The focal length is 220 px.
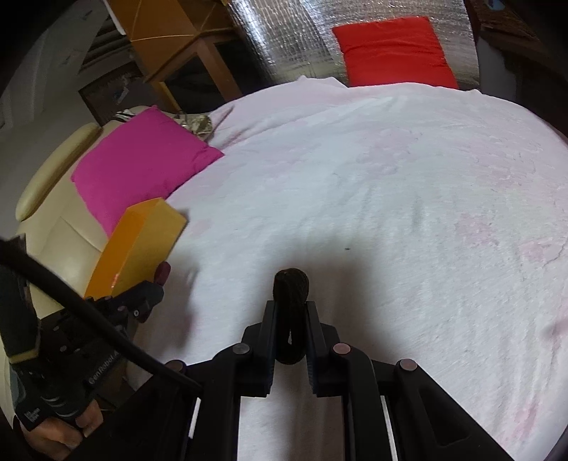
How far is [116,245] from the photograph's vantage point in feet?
1.21

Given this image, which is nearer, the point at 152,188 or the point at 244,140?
the point at 152,188

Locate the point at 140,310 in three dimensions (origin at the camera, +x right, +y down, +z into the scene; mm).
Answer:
(-123, 51, 147)

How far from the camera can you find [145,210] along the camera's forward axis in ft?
1.18

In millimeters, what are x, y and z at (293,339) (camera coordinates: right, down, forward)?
(3, 44, 102)

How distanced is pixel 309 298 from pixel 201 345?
116 mm

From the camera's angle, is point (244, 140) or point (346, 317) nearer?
point (346, 317)

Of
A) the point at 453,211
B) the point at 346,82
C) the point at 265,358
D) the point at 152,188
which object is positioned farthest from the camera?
the point at 346,82

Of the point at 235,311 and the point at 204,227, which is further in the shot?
the point at 204,227

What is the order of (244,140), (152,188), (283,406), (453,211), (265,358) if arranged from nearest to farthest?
(265,358) → (283,406) → (453,211) → (152,188) → (244,140)

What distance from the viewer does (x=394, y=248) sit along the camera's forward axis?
0.556 ft

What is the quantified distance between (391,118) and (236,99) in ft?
2.47

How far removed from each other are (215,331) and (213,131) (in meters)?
0.62

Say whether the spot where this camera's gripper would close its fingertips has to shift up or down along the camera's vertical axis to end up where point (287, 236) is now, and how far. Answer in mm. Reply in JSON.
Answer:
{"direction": "up", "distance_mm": 51}

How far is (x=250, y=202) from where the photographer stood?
298mm

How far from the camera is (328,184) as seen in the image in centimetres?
25.9

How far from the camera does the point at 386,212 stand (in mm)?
196

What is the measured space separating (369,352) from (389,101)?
0.50 metres

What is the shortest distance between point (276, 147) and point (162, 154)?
1.030 ft

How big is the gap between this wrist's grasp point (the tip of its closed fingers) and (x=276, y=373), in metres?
0.06

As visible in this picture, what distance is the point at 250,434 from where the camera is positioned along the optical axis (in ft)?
0.40

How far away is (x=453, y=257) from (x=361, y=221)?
95mm

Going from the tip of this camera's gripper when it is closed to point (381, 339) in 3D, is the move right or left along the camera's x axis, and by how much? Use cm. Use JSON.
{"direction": "right", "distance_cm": 6.4}

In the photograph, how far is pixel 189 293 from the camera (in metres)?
0.24

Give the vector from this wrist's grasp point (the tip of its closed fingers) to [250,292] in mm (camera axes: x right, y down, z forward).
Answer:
(-36, 5, 74)

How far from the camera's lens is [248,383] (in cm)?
6.2

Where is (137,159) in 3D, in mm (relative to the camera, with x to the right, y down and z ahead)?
(-393, -237, 435)
